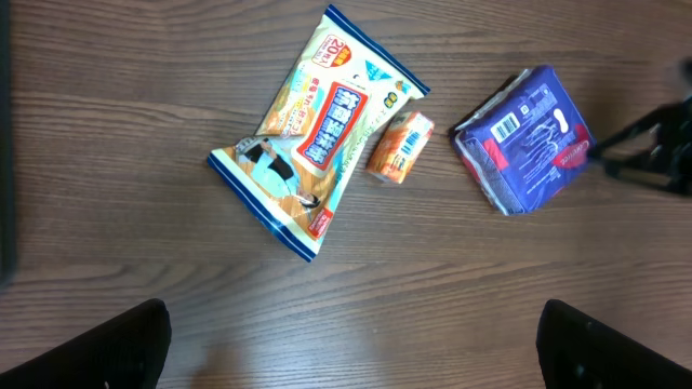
- Please say distance from gripper finger tip until the snack bag at [284, 169].
1: 25.2 centimetres 2: 51.3 centimetres 3: 17.7 centimetres 4: 35.9 centimetres
- 1
- Along the approach axis, how far is the purple packet ahead of the jaws?
1: 8.9 centimetres 2: 54.3 centimetres 3: 29.7 centimetres 4: 16.3 centimetres
- 3
- Find the left/right offset of the purple packet relative to the tips of the gripper.
1: left: 19.1 centimetres 2: right: 19.1 centimetres
- 2
